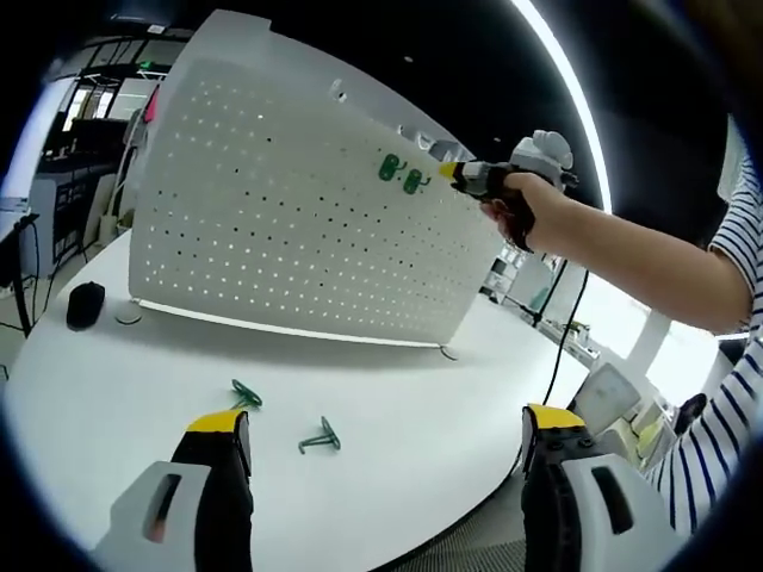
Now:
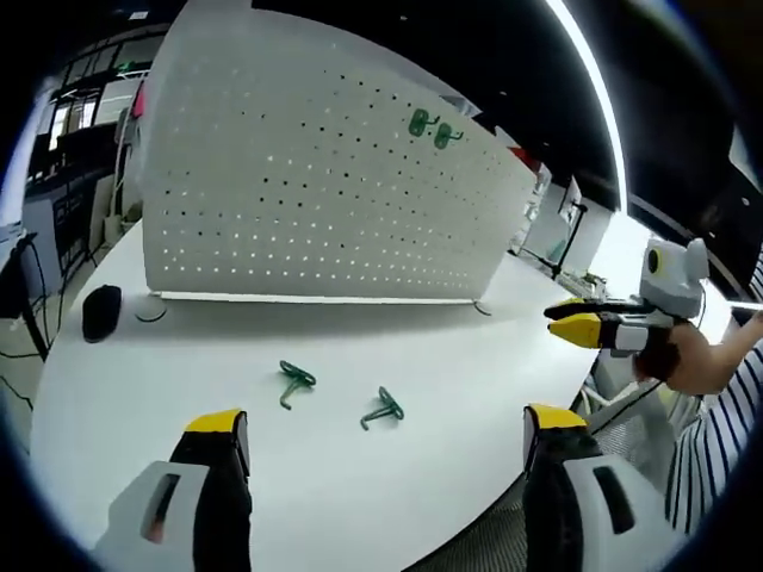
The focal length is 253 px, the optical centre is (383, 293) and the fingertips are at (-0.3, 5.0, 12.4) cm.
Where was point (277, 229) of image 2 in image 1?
[248, 260]
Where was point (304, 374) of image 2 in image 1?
[252, 394]
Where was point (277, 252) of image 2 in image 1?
[245, 280]
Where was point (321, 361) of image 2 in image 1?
[271, 385]
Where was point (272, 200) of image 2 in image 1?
[246, 233]
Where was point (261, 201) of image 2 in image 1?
[237, 233]
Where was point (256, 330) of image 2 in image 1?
[218, 349]
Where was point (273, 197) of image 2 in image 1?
[248, 230]
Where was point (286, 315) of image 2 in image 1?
[248, 339]
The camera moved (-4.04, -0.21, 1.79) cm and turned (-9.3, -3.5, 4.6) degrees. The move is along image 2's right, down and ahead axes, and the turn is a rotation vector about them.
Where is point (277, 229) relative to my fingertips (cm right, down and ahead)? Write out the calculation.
In image 1: (248, 260)
Lens distortion: too large to triangulate
Depth by eye ≈ 30.6 cm
Right of the camera ≈ -14.1 cm
Down from the camera ≈ -8.5 cm
From the fingertips = (right, down, depth) - fingertips = (-14.1, -8.5, 30.6) - (-0.3, 5.0, 12.4) = (-13.8, -13.5, 18.2) cm
Is that point where the fingertips would close? no
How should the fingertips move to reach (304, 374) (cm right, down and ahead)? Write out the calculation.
In image 1: (252, 394)
Lens distortion: too large to triangulate
Depth by eye ≈ 24.8 cm
Right of the camera ≈ -8.3 cm
Down from the camera ≈ 8.5 cm
From the fingertips = (right, down, depth) - fingertips = (-8.3, 8.5, 24.8) - (-0.3, 5.0, 12.4) = (-8.0, 3.5, 12.4) cm
Is that point where the fingertips would close? no
